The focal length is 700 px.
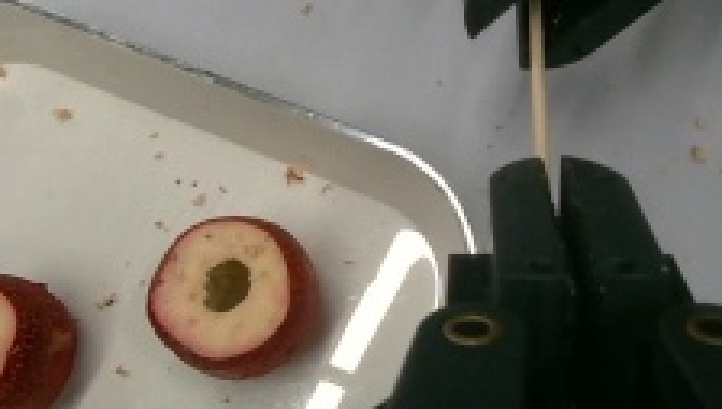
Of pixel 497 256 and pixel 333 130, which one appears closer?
pixel 497 256

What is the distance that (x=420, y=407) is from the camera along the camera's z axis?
61 mm

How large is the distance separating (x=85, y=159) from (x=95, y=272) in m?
0.027

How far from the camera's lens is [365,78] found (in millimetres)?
171

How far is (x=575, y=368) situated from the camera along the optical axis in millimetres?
79

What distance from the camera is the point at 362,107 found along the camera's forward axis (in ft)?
0.553

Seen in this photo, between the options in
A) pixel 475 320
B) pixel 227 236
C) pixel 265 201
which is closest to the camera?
pixel 475 320

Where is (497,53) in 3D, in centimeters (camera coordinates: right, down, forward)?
(3.3, -3.7, 16.7)

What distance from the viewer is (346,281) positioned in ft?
0.500

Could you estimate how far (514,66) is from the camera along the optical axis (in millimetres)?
165

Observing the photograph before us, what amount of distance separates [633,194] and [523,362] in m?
0.034

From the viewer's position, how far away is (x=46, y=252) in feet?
0.548

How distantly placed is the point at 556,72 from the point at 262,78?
71 mm

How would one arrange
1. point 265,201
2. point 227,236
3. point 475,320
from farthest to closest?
point 265,201, point 227,236, point 475,320

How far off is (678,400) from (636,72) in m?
0.115

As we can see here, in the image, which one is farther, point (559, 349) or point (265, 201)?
point (265, 201)

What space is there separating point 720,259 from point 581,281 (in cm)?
8.1

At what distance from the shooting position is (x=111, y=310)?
16.0 centimetres

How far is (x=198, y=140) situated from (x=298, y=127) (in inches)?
1.18

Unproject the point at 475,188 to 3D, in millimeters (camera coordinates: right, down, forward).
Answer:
(26, -4, 157)

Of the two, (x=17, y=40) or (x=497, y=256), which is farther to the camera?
(x=17, y=40)

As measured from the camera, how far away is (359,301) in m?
0.151

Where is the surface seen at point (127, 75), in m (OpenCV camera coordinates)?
(-0.052, -0.030, 0.169)
